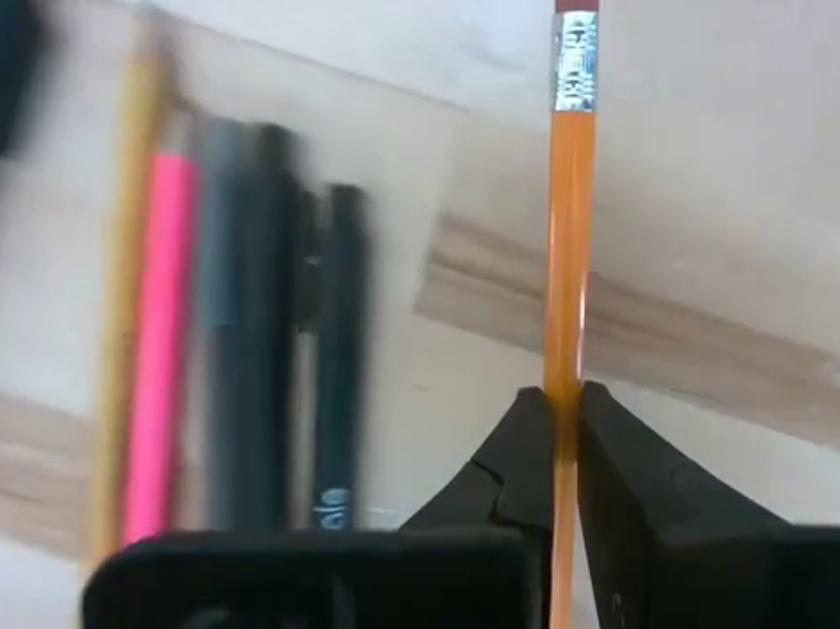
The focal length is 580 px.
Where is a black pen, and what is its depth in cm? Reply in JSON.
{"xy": [342, 315], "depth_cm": 12.7}
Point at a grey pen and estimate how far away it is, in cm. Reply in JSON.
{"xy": [222, 154], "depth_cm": 12.3}
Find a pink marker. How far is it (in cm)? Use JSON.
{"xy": [159, 376], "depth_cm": 13.0}
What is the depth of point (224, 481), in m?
0.134
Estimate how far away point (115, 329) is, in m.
0.133
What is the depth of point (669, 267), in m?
0.120
